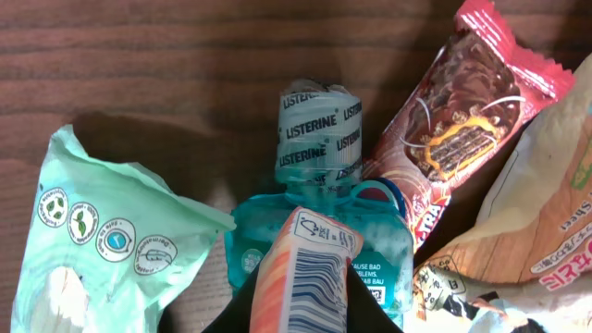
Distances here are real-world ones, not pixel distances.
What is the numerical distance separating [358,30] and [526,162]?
0.095 m

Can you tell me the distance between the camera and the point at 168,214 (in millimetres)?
102

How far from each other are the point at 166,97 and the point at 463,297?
147mm

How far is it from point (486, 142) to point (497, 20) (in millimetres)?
44

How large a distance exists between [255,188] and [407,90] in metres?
0.082

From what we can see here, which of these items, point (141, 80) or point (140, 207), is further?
point (141, 80)

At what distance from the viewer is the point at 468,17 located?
0.109m

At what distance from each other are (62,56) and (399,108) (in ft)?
0.480

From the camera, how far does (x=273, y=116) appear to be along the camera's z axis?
5.25 inches

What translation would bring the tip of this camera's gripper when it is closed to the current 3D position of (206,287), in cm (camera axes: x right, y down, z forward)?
(-4.3, 2.4, 4.9)

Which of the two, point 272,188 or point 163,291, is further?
point 272,188

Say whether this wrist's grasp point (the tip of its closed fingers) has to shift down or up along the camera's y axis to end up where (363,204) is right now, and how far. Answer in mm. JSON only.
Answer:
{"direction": "up", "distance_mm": 20}

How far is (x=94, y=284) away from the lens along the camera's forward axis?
10.0 cm

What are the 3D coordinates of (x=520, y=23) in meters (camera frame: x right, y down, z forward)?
(0.100, -0.064, 0.133)

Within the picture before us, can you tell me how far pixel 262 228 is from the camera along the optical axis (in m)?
0.105

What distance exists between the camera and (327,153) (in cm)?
10.5

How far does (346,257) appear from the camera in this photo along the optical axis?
0.246 feet

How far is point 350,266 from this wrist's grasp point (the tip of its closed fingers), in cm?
2.2

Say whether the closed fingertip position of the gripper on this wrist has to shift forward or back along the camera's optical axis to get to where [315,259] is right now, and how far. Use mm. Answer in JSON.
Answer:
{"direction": "back", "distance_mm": 26}

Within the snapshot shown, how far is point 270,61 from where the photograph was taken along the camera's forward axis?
13.0 cm

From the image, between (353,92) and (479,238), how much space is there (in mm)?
82

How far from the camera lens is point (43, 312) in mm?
103

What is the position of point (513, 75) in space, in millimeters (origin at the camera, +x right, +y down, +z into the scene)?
(77, -33, 107)

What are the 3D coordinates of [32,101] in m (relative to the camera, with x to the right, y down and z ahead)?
(-0.113, -0.028, 0.126)
